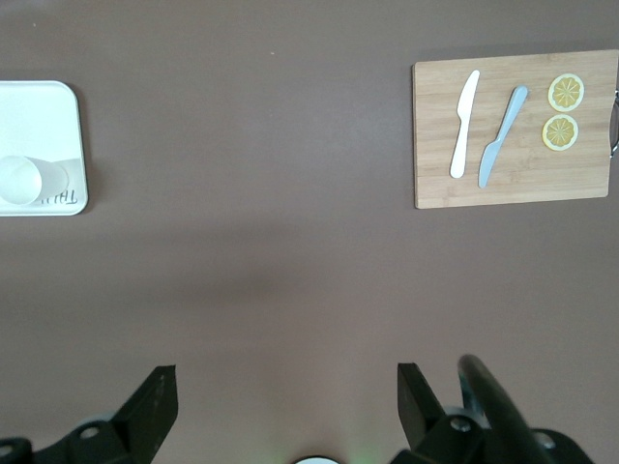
Compute the depth of the spot at pixel (545, 407) in camera coordinates. ~712 millimeters.
Depth comparison between the spot at pixel (587, 240) and the spot at pixel (43, 192): which is farther? The spot at pixel (587, 240).
I want to know how far the spot at pixel (239, 48) is from the camera. ~607 millimeters.
Any idea how far the spot at pixel (239, 48) is from the spot at pixel (43, 192)? ~383 millimeters.
From the spot at pixel (268, 149), how far is the spot at pixel (587, 240)? ~587 millimeters.
